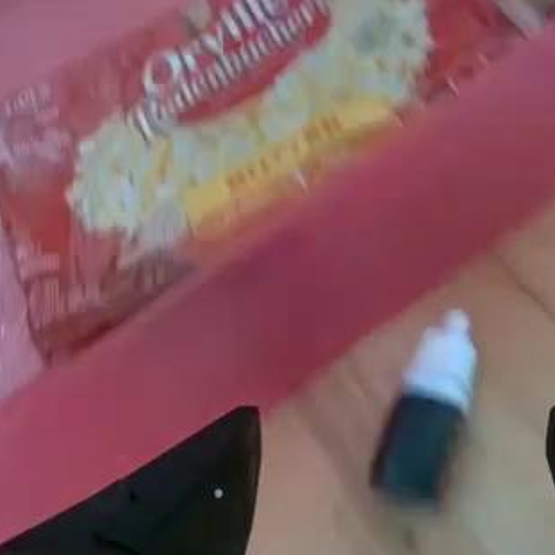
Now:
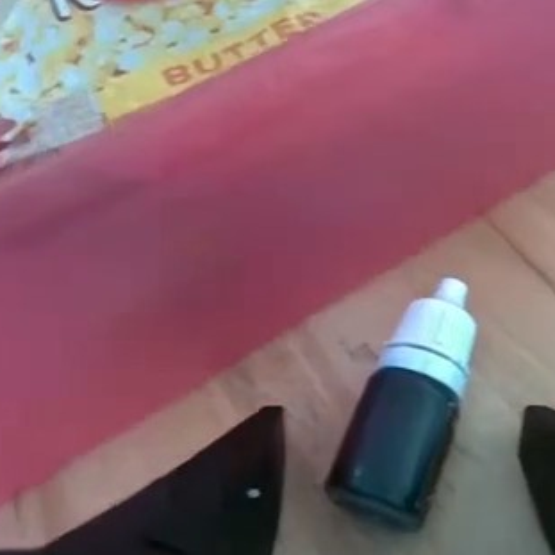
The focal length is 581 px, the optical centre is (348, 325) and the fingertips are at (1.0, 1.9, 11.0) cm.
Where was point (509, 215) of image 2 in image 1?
[508, 247]
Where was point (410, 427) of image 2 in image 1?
[425, 431]
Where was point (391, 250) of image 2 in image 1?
[411, 292]
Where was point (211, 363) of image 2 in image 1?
[284, 392]
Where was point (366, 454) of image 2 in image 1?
[394, 454]
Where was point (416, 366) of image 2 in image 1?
[429, 387]
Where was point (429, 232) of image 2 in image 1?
[438, 271]
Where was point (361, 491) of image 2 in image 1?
[391, 483]
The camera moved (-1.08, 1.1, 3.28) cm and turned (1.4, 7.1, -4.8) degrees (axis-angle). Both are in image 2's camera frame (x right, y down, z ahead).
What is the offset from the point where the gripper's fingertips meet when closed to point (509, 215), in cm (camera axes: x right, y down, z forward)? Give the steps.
Same point in image 1: (508, 247)
Lens distortion: small
Corrected for the turn = (508, 247) rotated by (-1.4, -7.1, 4.8) degrees = (438, 274)
Disparity in x = 438 - 509 = -71 px
Pixels from centre = 438 - 348 = 90 px
Depth = (focal length · move right - pixels from centre · move ahead) / disparity = (581 · (-1.08) - 90 · 3.28) / (-71) = (-627.48 - 295.2) / (-71) = -922.68 / (-71) = 13.0 cm
Right of the camera = (x - centre x) · depth / focal length = (509 - 348) · 13.0 / 581 = 3.6 cm
Down from the camera = (y - centre y) · depth / focal length = (215 - 325) · 13.0 / 581 = -2.5 cm
Offset = (right, down, depth) - fingertips = (3.6, -2.5, 13.0) - (1.0, 1.9, 11.0) = (2.6, -4.4, 2.0) cm
Would closing now pinch that exact spot? no
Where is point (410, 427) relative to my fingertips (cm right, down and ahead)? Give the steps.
Same point in image 1: (425, 431)
Lens distortion: small
Corrected for the turn = (425, 431) rotated by (-1.4, -7.1, 4.8) degrees = (343, 448)
Disparity in x = 343 - 410 = -67 px
Pixels from centre = 343 - 348 = -5 px
Depth = (focal length · move right - pixels from centre · move ahead) / disparity = (581 · (-1.08) - (-5) · 3.28) / (-67) = (-627.48 - (-16.4)) / (-67) = -611.08 / (-67) = 9.1 cm
Right of the camera = (x - centre x) · depth / focal length = (410 - 348) · 9.1 / 581 = 1.0 cm
Down from the camera = (y - centre y) · depth / focal length = (427 - 325) · 9.1 / 581 = 1.6 cm
Offset = (right, down, depth) - fingertips = (1.0, 1.6, 9.1) - (1.0, 1.9, 11.0) = (0.0, -0.3, -1.9) cm
Would closing now pinch that exact spot? yes
